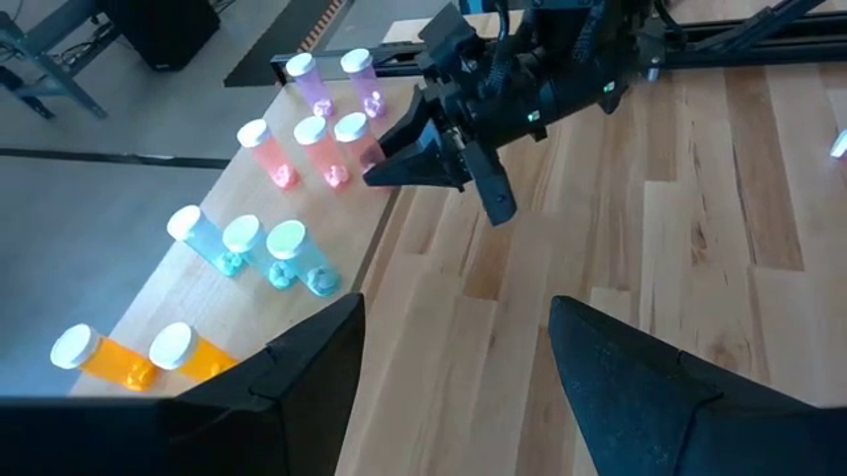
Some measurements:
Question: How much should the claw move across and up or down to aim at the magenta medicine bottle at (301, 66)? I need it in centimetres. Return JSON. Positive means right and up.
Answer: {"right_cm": -12.9, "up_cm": 7.3}

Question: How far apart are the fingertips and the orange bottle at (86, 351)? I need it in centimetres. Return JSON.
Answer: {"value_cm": 26.8}

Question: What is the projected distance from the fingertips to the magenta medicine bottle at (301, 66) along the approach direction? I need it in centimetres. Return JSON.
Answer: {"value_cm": 33.5}

